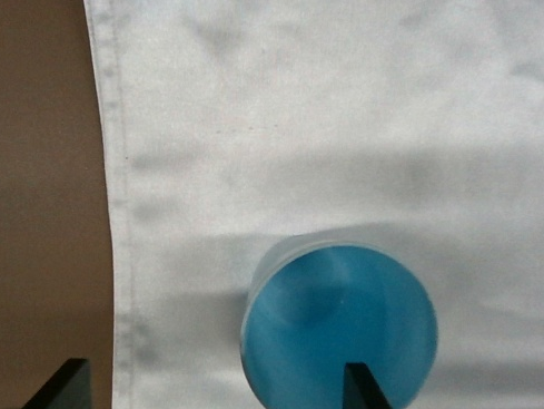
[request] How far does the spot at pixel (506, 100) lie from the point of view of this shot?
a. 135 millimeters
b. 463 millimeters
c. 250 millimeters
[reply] c
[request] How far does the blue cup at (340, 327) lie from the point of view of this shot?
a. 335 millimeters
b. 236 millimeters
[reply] b
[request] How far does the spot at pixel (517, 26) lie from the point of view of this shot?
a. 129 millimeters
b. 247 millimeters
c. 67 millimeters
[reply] b
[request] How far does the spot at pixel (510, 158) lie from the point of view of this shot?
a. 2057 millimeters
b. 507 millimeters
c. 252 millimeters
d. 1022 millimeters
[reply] c
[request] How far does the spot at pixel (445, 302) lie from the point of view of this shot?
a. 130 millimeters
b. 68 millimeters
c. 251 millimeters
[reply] c
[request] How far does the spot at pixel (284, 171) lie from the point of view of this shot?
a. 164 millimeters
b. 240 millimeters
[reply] b
